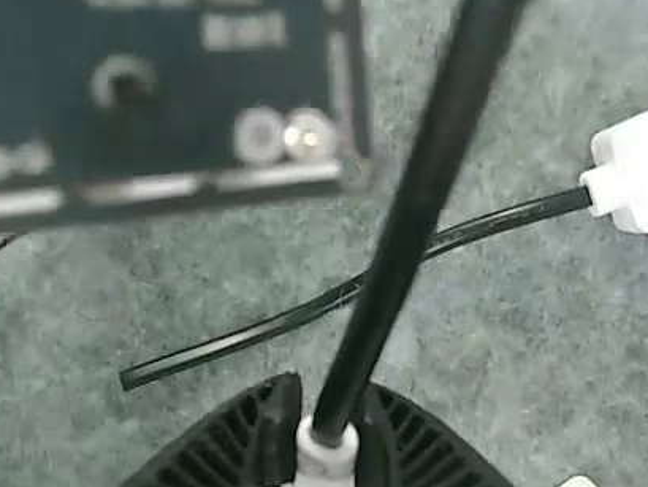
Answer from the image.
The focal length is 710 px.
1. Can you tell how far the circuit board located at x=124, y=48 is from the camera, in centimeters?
The circuit board located at x=124, y=48 sits about 5.6 centimeters away.
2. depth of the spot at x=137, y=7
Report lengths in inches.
The camera is 2.2 inches from the spot at x=137, y=7.
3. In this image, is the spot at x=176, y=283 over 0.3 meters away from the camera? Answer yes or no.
no
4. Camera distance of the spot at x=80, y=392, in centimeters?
Somewhere near 19.8 centimeters.
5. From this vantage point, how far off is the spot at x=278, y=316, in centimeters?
Approximately 19.3 centimeters.
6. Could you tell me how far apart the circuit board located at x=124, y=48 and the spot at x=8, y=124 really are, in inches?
I get 0.4 inches.
